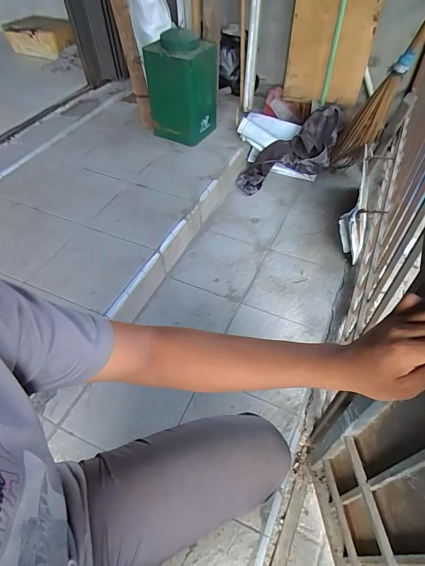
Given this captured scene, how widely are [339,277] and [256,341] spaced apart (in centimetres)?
87.4

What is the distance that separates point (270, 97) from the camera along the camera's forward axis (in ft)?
5.413

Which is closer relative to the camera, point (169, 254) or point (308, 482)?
point (308, 482)

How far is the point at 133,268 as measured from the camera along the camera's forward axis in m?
1.087

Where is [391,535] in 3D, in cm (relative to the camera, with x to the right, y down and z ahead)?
(30.7, 43.3, 54.3)

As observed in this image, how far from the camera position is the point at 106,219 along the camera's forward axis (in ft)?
3.974

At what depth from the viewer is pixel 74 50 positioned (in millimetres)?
1754

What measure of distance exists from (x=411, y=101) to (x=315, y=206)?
543mm

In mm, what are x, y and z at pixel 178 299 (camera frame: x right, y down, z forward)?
(-119, 59, 1188)

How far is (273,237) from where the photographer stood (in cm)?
133.0

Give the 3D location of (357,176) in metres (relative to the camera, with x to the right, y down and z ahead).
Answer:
(0.685, -0.497, 1.586)

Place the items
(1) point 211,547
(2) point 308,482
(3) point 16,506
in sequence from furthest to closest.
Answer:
(2) point 308,482
(1) point 211,547
(3) point 16,506

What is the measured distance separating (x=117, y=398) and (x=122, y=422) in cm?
6.5

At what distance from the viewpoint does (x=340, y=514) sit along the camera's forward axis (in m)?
0.761

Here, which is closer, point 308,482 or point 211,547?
point 211,547

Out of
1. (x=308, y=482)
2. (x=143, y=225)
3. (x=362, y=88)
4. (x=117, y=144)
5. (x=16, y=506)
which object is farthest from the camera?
(x=362, y=88)

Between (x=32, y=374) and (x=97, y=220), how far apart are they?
0.956 meters

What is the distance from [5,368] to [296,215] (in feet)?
4.201

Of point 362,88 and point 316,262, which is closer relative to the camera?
point 316,262

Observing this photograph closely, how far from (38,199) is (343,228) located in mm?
1110

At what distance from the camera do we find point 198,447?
1.805 feet

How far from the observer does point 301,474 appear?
2.992 feet

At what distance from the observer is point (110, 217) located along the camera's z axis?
3.992 ft
